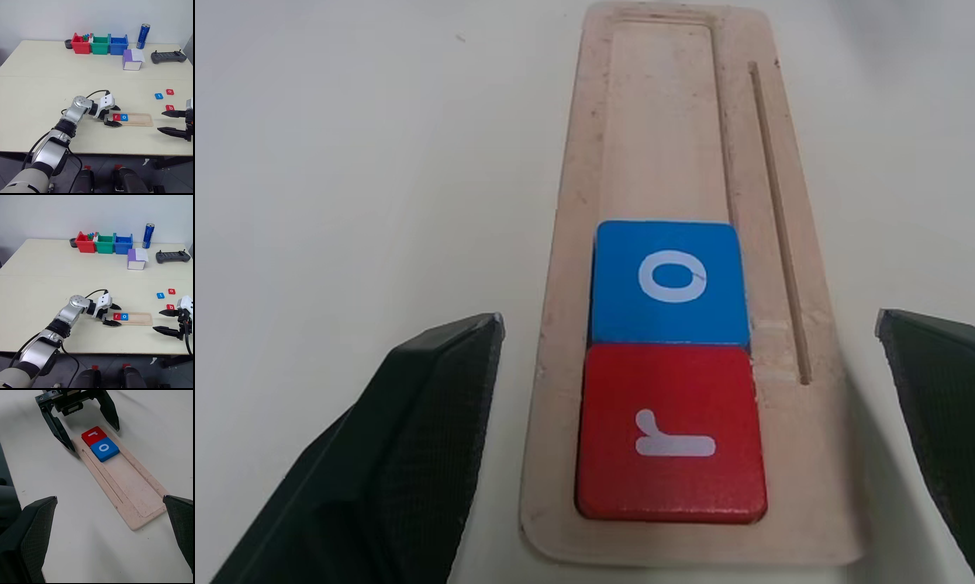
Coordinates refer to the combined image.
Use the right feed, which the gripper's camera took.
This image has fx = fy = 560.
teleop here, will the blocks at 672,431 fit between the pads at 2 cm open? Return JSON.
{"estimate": false}
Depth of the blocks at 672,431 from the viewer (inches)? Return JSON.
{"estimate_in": 3.9}
